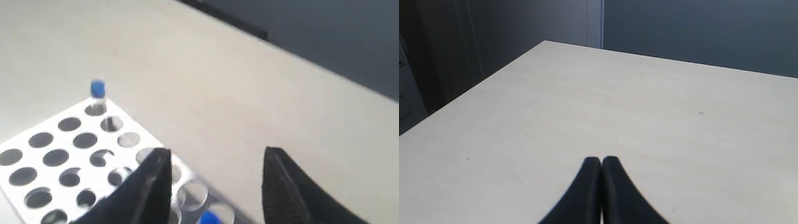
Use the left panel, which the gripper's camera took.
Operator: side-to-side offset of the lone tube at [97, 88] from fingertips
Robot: left 10.3 centimetres
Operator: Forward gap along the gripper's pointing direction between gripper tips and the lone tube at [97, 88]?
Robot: ~17.3 centimetres
